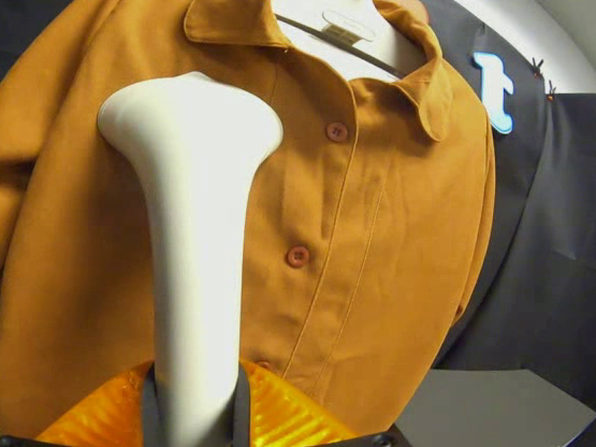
Operator: what depth is the spot at <163, 363> at
Measure in inches. Use a full sentence.
Robot: The spot at <163, 363> appears at a camera distance of 4.2 in.
Operator: Which has the larger distance to the camera, the spot at <124, 389> or the spot at <2, 275>? Use a full sentence.
Robot: Of the spot at <124, 389> and the spot at <2, 275>, the one sitting further away is the spot at <2, 275>.
Operator: Find the distance between the spot at <329, 48> and the camera. Measure in inches. Use a full sentence.
Robot: From where the picture was taken, the spot at <329, 48> is about 9.4 in away.
Operator: What's nearer the camera in this picture, the spot at <465, 220> or the spot at <104, 138>? Use a full sentence.
Robot: Depth-wise, of the spot at <465, 220> and the spot at <104, 138>, the nearer is the spot at <104, 138>.
